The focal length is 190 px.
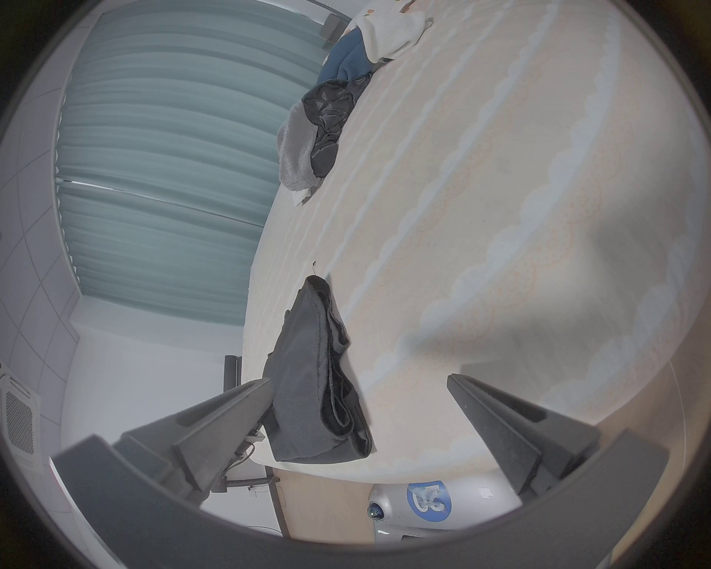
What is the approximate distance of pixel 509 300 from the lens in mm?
80

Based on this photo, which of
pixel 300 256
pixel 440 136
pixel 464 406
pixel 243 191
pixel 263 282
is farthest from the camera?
pixel 243 191

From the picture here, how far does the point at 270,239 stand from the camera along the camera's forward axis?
82.5 cm

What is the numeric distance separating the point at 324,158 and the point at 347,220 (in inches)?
7.52

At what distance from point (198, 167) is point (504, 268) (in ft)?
6.04

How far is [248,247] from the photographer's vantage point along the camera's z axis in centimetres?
171.1

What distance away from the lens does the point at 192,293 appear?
1.82 metres

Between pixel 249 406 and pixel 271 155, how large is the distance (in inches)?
65.20

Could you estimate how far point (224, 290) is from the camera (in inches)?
77.09

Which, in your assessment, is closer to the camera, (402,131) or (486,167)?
(486,167)

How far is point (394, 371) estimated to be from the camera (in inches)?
5.22

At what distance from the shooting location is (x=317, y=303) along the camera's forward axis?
21.8 centimetres

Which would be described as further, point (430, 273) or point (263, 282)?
point (263, 282)

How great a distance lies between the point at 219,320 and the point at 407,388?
2.90 meters

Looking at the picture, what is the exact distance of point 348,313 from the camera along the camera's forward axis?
0.646 feet

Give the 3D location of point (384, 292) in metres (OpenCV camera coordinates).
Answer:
(0.025, 0.007, 0.158)

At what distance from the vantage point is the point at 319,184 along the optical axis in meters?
0.37

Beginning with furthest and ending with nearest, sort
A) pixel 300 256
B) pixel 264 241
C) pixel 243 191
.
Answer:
pixel 243 191
pixel 264 241
pixel 300 256

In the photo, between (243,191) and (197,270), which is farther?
(197,270)

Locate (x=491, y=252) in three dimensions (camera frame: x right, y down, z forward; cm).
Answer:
(7.5, -1.8, 9.1)

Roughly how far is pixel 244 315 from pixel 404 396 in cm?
272.6

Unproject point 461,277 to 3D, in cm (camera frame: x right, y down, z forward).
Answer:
(6.3, -0.4, 10.5)

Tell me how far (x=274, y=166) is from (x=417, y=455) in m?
1.71
